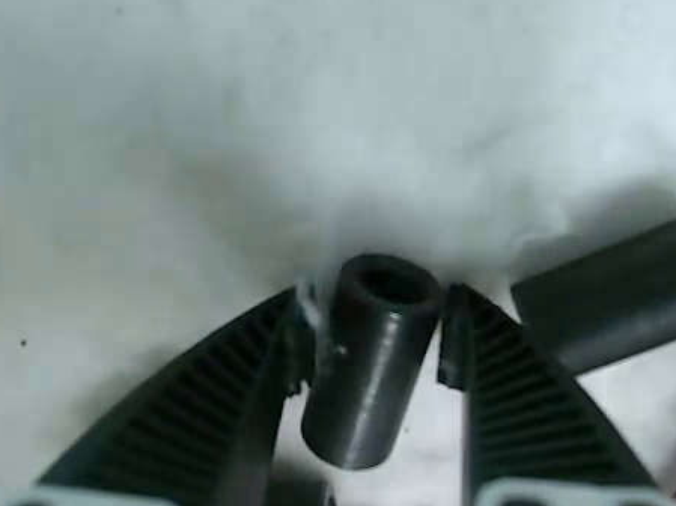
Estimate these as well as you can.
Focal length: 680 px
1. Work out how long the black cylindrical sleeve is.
It measures roughly 3.9 cm.
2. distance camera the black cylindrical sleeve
About 11.3 cm from the camera.
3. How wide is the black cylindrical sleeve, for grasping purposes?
The black cylindrical sleeve: about 1.8 cm.
